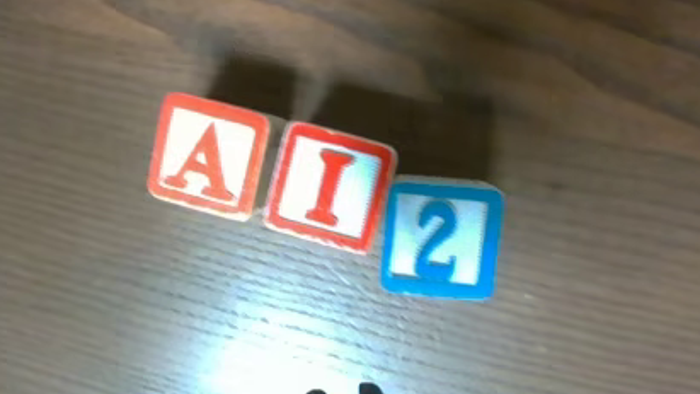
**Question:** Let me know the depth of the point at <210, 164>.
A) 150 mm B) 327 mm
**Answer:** A

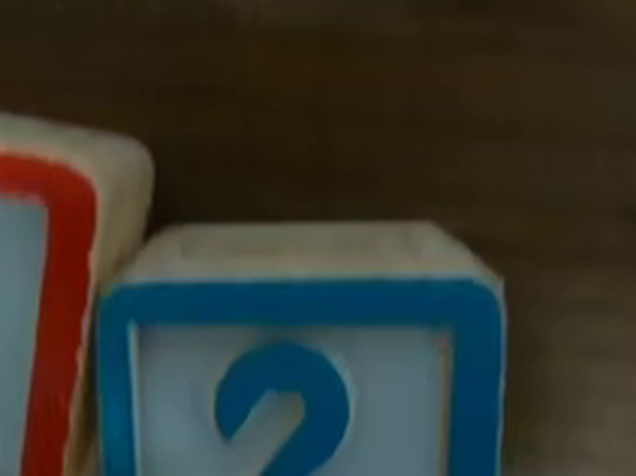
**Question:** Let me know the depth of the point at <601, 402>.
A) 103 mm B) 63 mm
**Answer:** A

